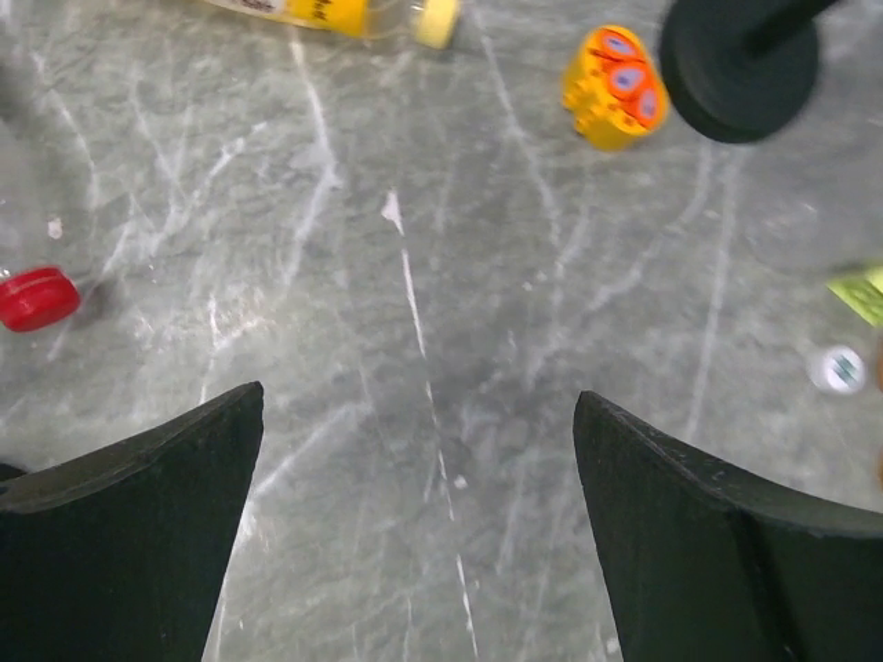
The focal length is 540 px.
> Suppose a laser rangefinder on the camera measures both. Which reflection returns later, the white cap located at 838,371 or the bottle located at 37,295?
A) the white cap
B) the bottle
A) the white cap
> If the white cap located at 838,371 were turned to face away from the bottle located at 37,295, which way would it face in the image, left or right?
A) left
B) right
B) right
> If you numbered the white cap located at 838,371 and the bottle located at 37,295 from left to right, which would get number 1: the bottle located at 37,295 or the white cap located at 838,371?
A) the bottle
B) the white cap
A) the bottle
